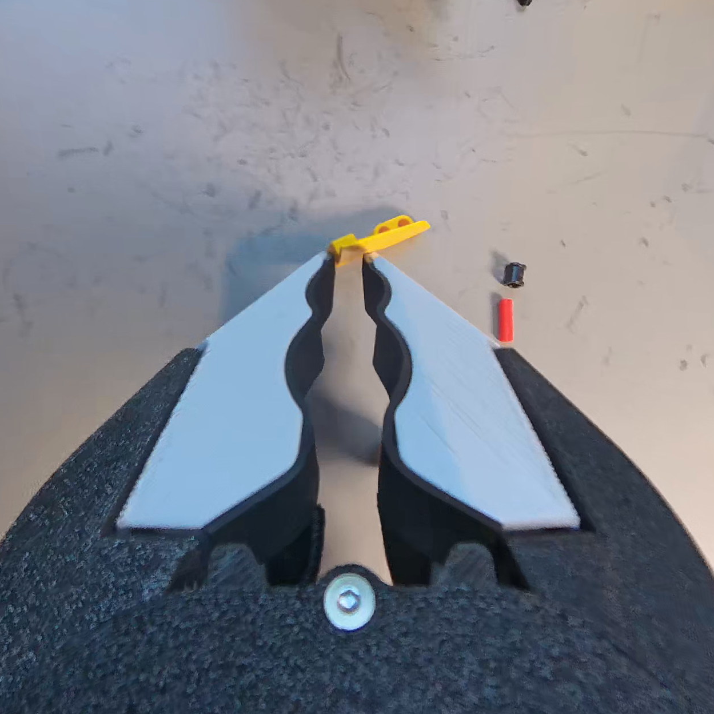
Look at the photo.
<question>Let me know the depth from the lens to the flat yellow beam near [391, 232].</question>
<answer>157 millimetres</answer>
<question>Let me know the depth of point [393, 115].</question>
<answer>167 millimetres</answer>
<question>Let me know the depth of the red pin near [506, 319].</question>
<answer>168 millimetres</answer>
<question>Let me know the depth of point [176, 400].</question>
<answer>84 millimetres</answer>
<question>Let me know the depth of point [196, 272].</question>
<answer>143 millimetres</answer>
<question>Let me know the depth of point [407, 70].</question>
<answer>171 millimetres</answer>
